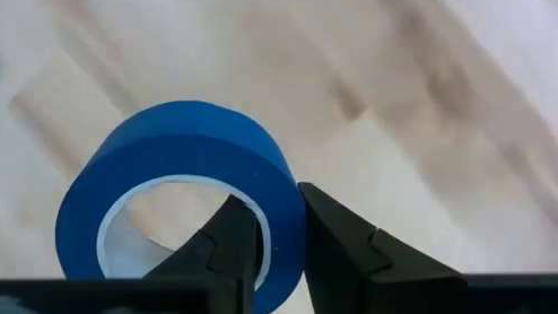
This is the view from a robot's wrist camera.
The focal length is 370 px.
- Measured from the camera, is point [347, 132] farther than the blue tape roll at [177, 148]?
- yes
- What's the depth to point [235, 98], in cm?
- 17 cm, roughly.
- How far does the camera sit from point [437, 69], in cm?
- About 17 cm.
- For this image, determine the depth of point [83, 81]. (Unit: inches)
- About 7 in.
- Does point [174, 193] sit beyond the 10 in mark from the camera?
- no
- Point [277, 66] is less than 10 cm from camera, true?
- no
